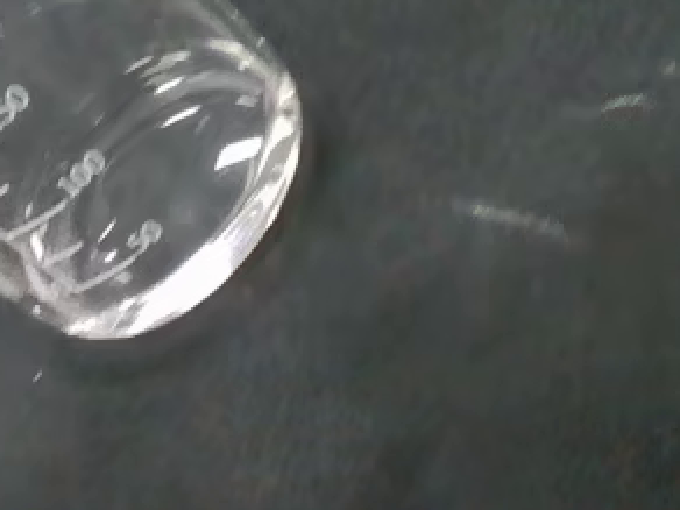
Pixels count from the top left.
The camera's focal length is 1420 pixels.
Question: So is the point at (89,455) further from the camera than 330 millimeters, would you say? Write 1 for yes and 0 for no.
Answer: 0

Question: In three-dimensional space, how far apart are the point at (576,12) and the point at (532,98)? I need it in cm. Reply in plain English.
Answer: The distance of the point at (576,12) from the point at (532,98) is about 1.7 centimeters.

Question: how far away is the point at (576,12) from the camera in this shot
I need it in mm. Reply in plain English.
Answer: The point at (576,12) sits 225 millimeters from the camera.

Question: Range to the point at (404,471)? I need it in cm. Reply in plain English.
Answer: The depth of the point at (404,471) is 19.8 centimeters.

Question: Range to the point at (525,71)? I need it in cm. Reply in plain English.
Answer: The estimated depth of the point at (525,71) from the camera is 22.4 centimeters.

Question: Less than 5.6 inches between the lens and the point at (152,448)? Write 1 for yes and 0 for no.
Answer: 0

